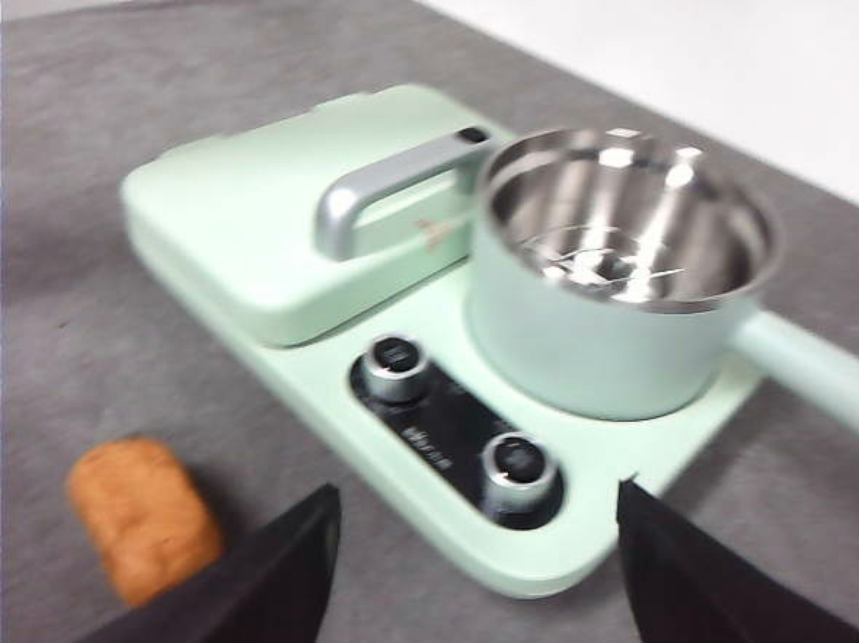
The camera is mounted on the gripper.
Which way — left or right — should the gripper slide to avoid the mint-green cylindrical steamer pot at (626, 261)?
left

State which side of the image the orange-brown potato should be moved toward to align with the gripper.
right

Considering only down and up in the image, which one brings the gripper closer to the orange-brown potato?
down

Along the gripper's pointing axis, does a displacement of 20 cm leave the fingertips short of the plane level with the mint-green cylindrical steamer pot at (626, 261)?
Yes

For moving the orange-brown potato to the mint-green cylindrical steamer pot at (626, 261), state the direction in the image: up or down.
up

